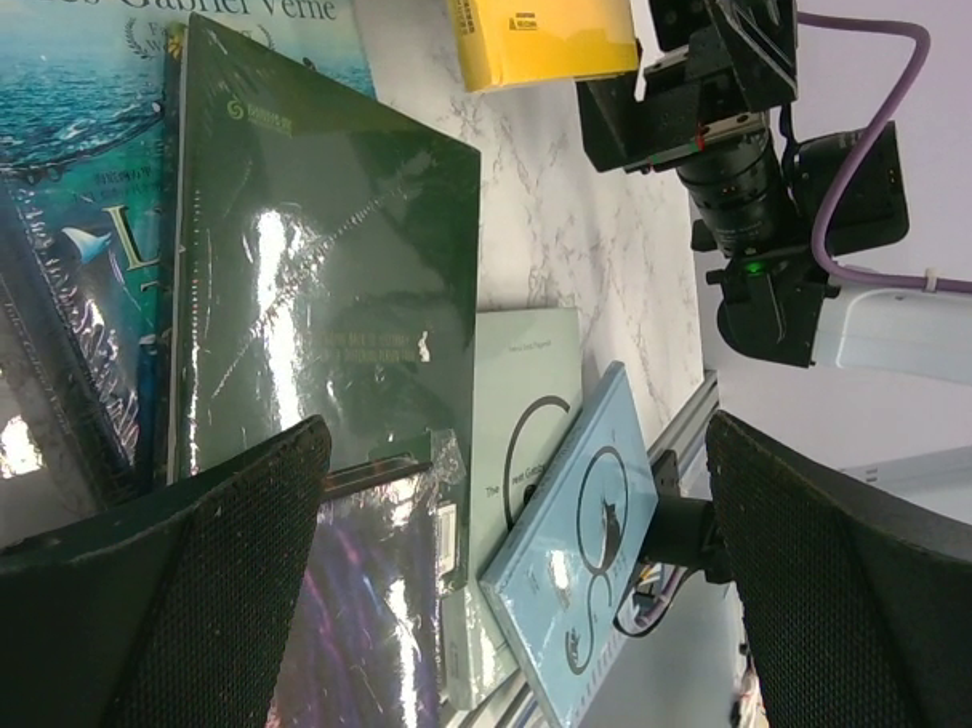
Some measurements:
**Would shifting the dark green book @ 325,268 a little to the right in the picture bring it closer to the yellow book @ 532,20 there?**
Yes.

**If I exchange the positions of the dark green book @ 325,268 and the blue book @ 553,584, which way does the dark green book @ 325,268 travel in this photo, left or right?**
Right.

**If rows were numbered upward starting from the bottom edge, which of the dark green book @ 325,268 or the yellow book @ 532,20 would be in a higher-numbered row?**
The yellow book.

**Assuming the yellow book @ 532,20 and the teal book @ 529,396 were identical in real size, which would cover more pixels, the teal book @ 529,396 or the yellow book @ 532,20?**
The yellow book.

